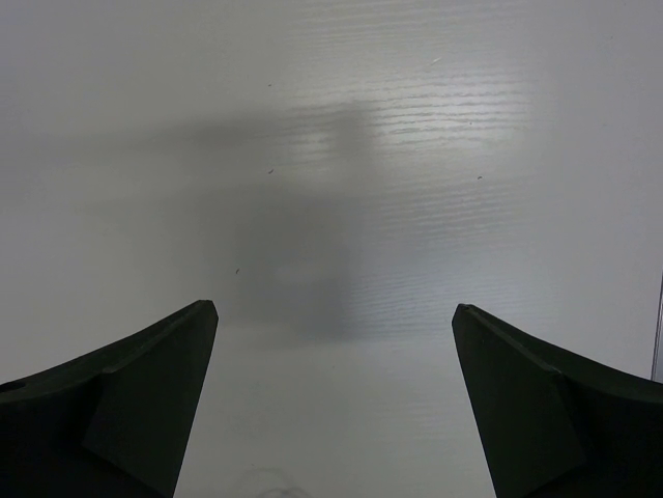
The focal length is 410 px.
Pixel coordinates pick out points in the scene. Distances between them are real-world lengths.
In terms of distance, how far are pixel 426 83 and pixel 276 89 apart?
85mm

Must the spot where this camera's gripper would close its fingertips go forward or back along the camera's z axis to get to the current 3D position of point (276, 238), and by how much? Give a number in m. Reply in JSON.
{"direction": "forward", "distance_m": 0.107}

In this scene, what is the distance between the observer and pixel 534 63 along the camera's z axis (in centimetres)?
22.4

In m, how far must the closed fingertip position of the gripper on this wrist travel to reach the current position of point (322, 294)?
0.12

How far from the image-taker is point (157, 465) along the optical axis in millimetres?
102

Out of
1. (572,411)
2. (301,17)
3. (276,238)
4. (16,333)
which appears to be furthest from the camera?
(16,333)

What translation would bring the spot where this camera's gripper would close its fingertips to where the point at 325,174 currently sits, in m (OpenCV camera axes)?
(-0.005, -0.069, 0.095)

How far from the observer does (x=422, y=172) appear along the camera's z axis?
0.24 metres

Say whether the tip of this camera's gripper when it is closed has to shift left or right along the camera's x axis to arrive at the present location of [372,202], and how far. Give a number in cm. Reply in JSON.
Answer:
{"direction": "right", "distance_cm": 2.3}

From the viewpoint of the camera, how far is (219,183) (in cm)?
24.7

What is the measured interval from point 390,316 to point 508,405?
16.8 cm

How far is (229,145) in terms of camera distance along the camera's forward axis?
0.789 feet

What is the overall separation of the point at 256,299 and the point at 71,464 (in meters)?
0.20

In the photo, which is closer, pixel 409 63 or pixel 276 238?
pixel 409 63

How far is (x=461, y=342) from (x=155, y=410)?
9.5 cm

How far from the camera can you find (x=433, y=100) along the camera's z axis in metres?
0.23

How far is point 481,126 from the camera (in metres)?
0.23

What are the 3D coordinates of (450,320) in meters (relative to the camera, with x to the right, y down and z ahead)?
(0.073, 0.043, 0.268)

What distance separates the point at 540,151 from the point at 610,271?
9.2cm

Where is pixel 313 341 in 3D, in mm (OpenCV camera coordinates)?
(-17, 59, 275)

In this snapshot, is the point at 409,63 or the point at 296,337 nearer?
the point at 409,63

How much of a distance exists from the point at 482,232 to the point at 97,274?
24.8 cm

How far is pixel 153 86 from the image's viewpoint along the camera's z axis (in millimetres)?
232

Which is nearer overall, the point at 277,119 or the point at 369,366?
the point at 277,119

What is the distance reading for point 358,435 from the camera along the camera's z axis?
296 mm

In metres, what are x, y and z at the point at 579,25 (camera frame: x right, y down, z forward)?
(0.130, -0.124, 0.218)

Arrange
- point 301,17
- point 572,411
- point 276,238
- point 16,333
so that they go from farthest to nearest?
point 16,333 → point 276,238 → point 301,17 → point 572,411
